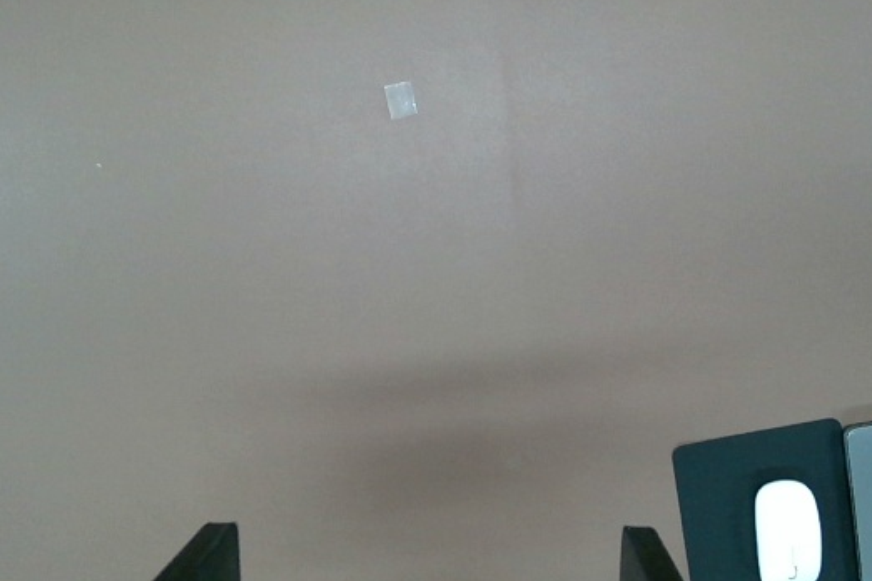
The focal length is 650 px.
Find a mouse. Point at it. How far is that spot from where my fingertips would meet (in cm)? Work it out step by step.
Where the fingertips would meet: pixel (432, 540), depth: about 16.4 cm
Mouse: pixel (785, 505), depth: about 60.9 cm
Ahead = object depth - fingertip depth = 60.9 - 16.4 = 44.5 cm
Right of the fingertips: about 30.6 cm
Down from the fingertips: about 13.6 cm
Total distance = sqrt(ahead^2 + right^2 + down^2) = sqrt(44.5^2 + 30.6^2 + 13.6^2) = 55.7 cm
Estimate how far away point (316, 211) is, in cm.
58.7
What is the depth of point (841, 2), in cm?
56.4
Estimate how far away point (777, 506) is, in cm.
60.9
